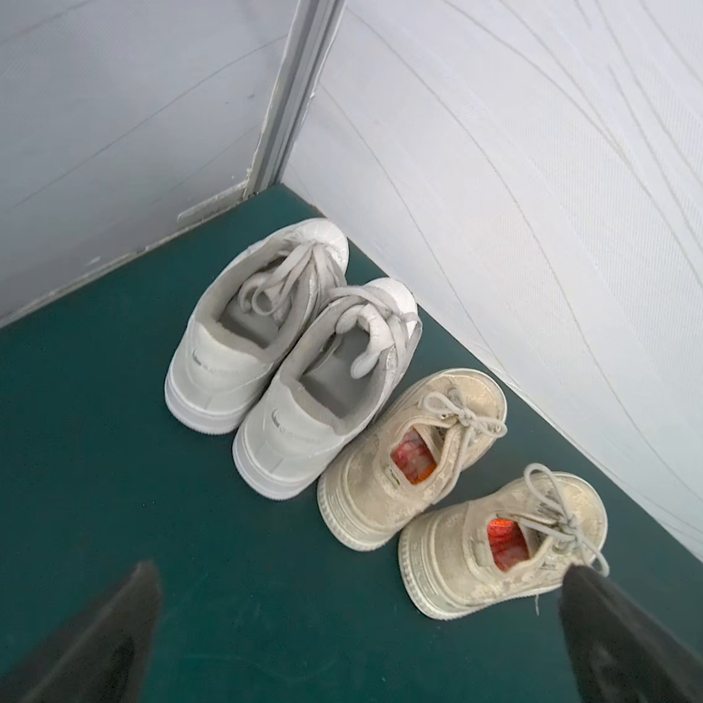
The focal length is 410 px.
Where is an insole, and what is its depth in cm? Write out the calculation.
Pixel: (326, 378)
Opposite edges: (324, 351), (367, 389)
Span in pixels = sqrt((367 - 324)**2 + (389 - 351)**2) = 57 px
True span ~ 4.5 cm
Depth = focal length * true span / span in pixels = 410 * 4.5 / 57 = 32.4 cm
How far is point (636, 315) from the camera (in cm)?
42.7
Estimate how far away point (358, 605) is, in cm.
32.4
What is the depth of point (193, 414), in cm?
31.8
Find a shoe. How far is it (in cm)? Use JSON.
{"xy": [535, 514], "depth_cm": 34.2}
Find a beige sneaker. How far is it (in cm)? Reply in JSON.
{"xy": [400, 466], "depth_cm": 32.3}
